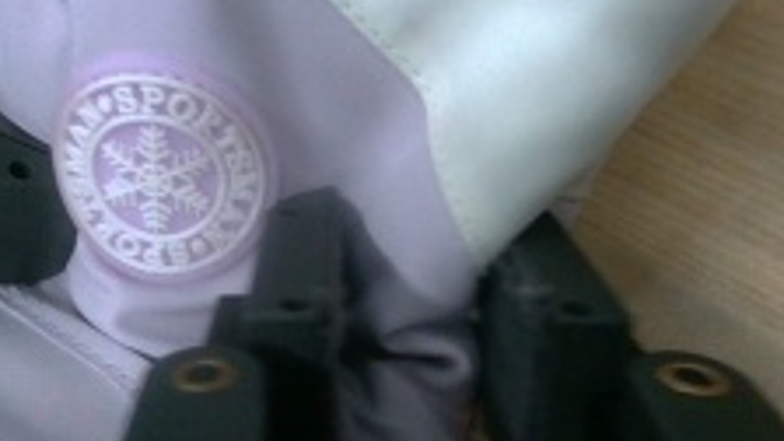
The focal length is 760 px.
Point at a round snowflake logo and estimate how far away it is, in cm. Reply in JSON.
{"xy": [162, 166], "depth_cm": 9.0}
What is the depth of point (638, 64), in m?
0.080
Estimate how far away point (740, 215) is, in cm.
11.6
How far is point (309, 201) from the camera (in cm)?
9.3
